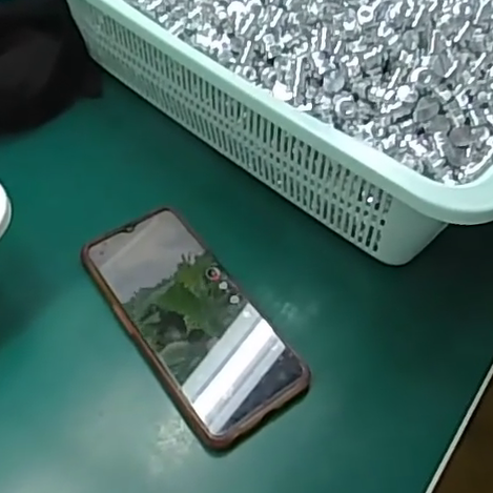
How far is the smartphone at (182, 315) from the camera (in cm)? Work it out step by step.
Edges: (118, 228), (262, 421)
True span across the view: about 15.6 cm
Span in pixels = sqrt((262 - 118)^2 + (421 - 228)^2) = 241 px
Focal length: about 640 px
Distance = focal length * true span / span in pixels = 640 * 15.6 / 241 = 41.4 cm
